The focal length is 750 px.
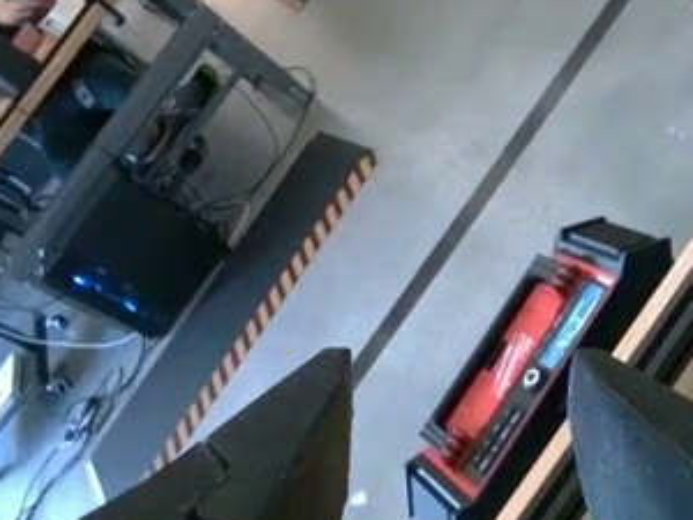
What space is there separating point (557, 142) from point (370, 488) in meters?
1.00

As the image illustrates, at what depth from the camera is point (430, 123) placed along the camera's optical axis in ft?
7.99

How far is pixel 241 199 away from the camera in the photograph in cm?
320.7

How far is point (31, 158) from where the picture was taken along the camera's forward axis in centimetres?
308.1

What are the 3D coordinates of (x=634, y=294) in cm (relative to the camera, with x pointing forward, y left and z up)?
(106.1, -42.0, -5.0)

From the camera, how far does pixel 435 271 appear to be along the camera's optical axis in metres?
2.03

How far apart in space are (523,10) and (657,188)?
1.01 metres

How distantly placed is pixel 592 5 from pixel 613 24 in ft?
0.45

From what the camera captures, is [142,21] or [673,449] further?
[142,21]

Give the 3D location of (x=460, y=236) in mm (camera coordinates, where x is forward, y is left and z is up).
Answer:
(2030, -316, 63)

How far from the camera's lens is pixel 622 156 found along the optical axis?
1.72 metres

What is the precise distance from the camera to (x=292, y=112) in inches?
129.75

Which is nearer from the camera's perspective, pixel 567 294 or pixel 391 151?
pixel 567 294

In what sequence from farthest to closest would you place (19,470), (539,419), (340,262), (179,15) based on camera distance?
(19,470), (179,15), (340,262), (539,419)

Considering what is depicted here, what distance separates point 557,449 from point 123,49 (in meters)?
3.09

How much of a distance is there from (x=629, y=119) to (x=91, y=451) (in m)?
2.39

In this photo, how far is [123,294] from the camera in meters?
3.03

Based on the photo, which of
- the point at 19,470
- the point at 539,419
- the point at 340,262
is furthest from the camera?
the point at 19,470

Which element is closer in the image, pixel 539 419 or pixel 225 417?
pixel 539 419

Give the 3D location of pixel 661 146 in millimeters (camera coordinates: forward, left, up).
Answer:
(1649, -719, 258)

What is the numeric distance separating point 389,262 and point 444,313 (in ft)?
1.13

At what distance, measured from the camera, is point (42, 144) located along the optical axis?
9.780ft

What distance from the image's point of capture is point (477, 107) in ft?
7.50
